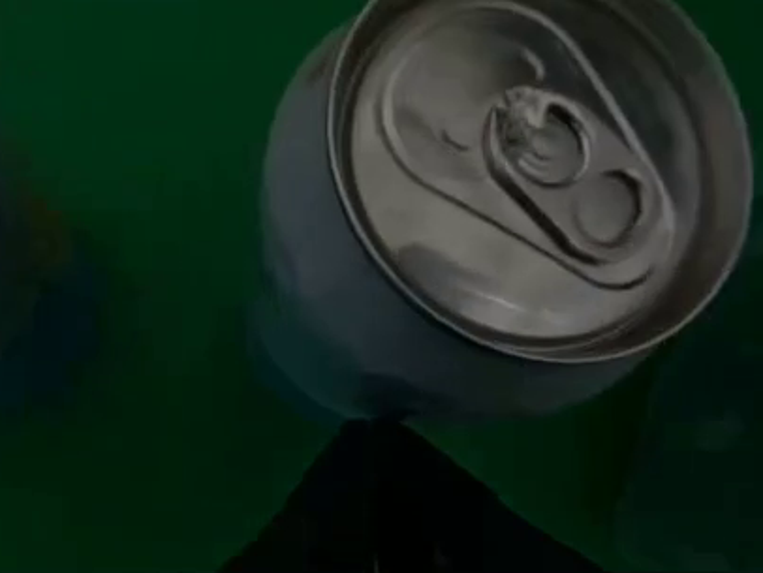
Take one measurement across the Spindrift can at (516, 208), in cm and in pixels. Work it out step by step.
Actual size ≈ 7.0 cm
Opposite edges: (264, 208), (748, 208)
Apparent size = 748 - 264 = 484 px
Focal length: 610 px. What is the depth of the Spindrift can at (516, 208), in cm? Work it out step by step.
Distance = focal length * actual size / apparent size = 610 * 7.0 / 484 = 8.8 cm
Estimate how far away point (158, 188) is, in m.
0.192
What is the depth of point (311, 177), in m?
0.082
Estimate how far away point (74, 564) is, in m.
0.173
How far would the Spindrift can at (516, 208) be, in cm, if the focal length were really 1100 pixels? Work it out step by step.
Distance = focal length * actual size / apparent size = 1100 * 7.0 / 484 = 15.9 cm
